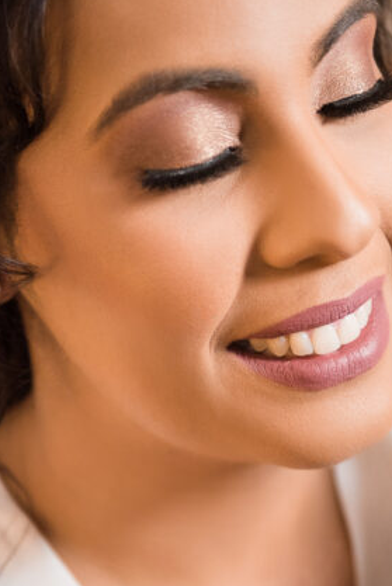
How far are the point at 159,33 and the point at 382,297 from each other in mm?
165

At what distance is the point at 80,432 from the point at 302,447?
0.47 feet

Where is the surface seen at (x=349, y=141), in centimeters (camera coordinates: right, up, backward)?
(7, 7, -52)

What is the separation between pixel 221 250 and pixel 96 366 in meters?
0.10

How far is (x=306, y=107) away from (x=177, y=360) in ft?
0.40

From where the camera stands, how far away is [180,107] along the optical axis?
1.53 ft

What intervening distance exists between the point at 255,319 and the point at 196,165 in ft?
0.24

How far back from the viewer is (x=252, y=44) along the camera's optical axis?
0.47 m

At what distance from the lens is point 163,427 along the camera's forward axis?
53cm

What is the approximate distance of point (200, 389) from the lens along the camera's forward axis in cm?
51

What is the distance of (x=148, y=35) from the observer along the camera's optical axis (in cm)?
46

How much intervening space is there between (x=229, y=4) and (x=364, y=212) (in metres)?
0.10

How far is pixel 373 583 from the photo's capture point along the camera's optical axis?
69 cm

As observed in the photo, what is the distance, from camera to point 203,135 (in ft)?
1.54

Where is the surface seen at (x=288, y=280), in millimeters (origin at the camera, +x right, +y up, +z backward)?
(40, 5, -493)

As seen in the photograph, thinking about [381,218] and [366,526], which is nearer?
[381,218]

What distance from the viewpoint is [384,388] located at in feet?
1.73

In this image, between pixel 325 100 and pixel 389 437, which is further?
pixel 389 437

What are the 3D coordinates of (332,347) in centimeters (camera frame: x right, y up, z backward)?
(6, -2, -51)

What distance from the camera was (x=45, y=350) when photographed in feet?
1.95
